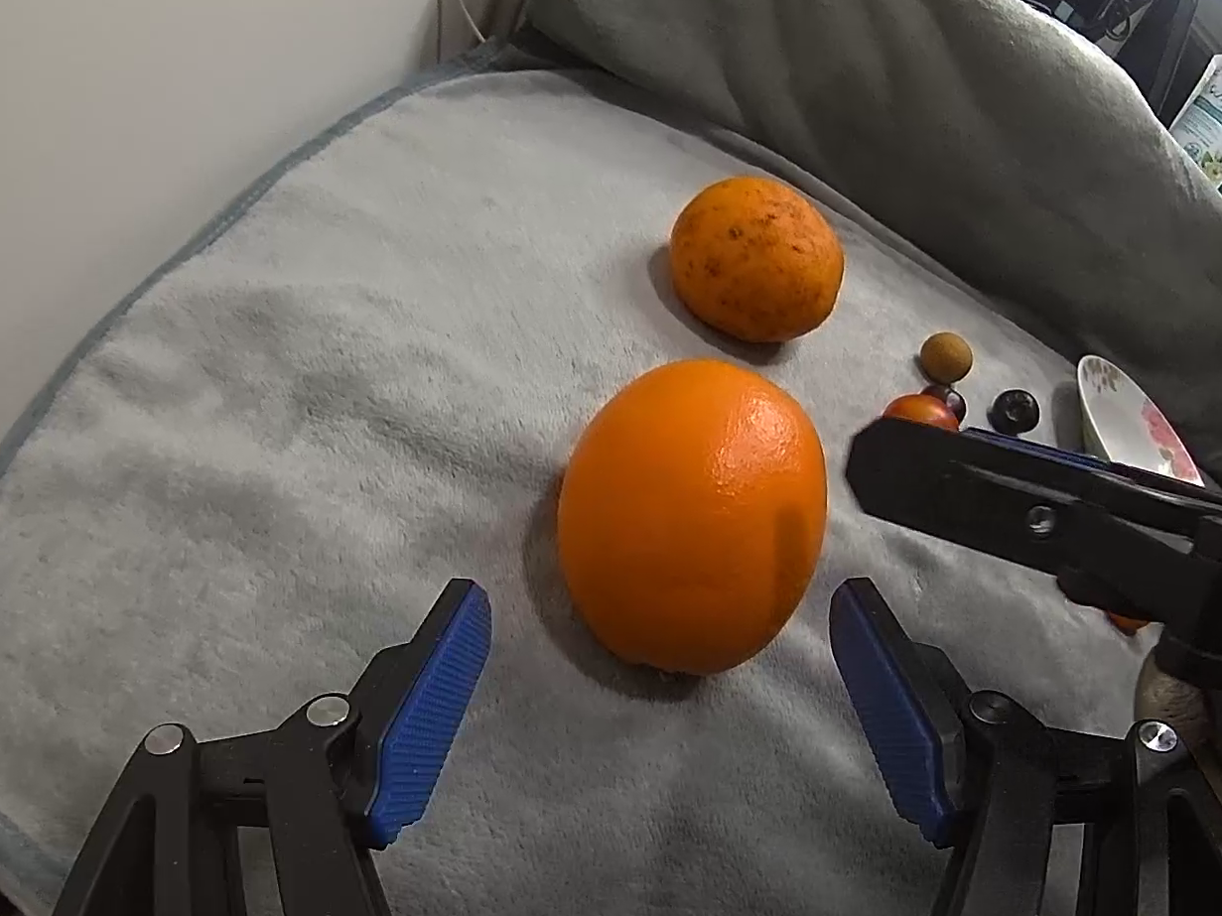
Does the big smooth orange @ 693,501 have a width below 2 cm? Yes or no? no
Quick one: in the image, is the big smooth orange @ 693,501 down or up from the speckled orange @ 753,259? down
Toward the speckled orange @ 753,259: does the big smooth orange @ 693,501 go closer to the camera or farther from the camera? farther
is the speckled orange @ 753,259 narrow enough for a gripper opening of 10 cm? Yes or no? yes
